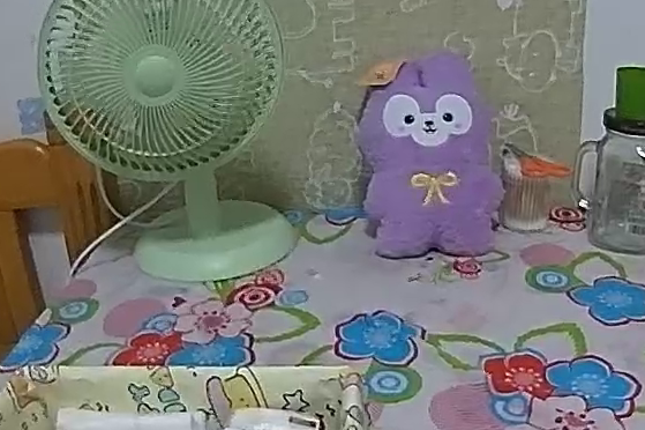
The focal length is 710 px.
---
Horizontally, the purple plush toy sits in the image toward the right.
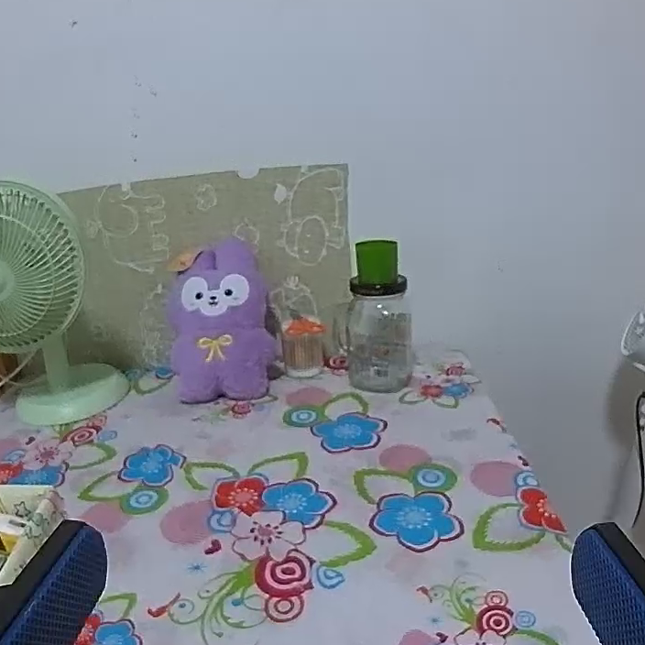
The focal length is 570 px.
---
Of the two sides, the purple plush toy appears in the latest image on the left.
